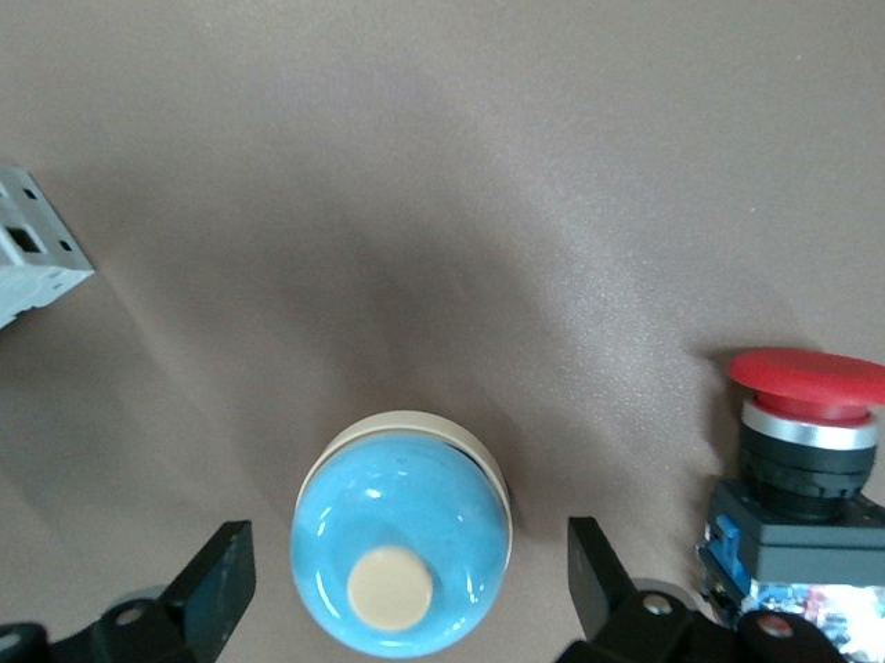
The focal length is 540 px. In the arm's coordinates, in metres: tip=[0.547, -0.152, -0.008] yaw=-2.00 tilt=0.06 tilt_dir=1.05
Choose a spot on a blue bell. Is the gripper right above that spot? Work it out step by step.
Blue bell: pixel (401, 539)
Where the gripper would land: (410, 528)
Error right in the picture ≈ 0.003 m
Error up in the picture ≈ 0.016 m (measured in the arm's xy plane; from this camera angle, the point appears below the landing spot)
Picture right, in the arm's axes = (cos(yaw), sin(yaw)) = (cos(-2.00), sin(-2.00)) = (-0.416, -0.909)
Picture up, in the arm's axes = (-sin(yaw), cos(yaw)) = (0.909, -0.416)
Move = error right · picture right + error up · picture up = 0.003 · (-0.416, -0.909) + 0.016 · (0.909, -0.416) = (0.013, -0.009) m
New position = tip + move = (0.547, -0.152) + (0.013, -0.009) = (0.560, -0.161) m
Length of the move = √(0.013² + (-0.009)²) = 0.016 m
Lined up (within 0.02 m)? 0.016 < 0.02, so yes
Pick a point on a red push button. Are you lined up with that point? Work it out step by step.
Red push button: pixel (802, 441)
Where the gripper would land: (410, 528)
Error right in the picture ≈ 0.097 m
Error up in the picture ≈ 0.037 m
Picture right, in the arm's axes = (cos(yaw), sin(yaw)) = (cos(-2.00), sin(-2.00)) = (-0.416, -0.909)
Picture up, in the arm's axes = (-sin(yaw), cos(yaw)) = (0.909, -0.416)
Move = error right · picture right + error up · picture up = 0.097 · (-0.416, -0.909) + 0.037 · (0.909, -0.416) = (-0.007, -0.104) m
New position = tip + move = (0.547, -0.152) + (-0.007, -0.104) = (0.540, -0.256) m
Length of the move = √((-0.007)² + (-0.104)²) = 0.104 m
Lined up (within 0.02 m)? 0.104 ≥ 0.02, so no
